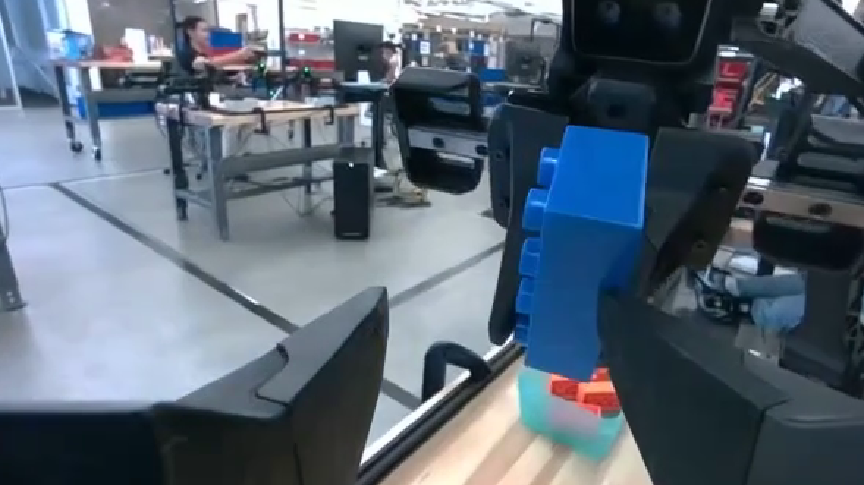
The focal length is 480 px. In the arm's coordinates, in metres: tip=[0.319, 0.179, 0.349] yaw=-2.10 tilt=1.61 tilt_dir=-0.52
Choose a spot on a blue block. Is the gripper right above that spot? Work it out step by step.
Blue block: at (584, 255)
Where the gripper would land: (504, 312)
Offset right in the image ≈ 0.015 m
Offset up in the image ≈ -0.004 m
Image right, in the arm's axes = (cos(yaw), sin(yaw)) = (cos(-2.10), sin(-2.10)) = (-0.505, -0.863)
Image up, in the arm's axes = (-sin(yaw), cos(yaw)) = (0.863, -0.505)
Move = offset right * image right + offset up * image up = 0.015 * (-0.505, -0.863) + (-0.004) * (0.863, -0.505) = (-0.011, -0.011) m
New position = tip + move = (0.319, 0.179) + (-0.011, -0.011) = (0.308, 0.168) m
Distance to move = sqrt((-0.011)^2 + (-0.011)^2) = 0.016 m
Lined up (within 0.02 m)? 0.016 < 0.02, so yes
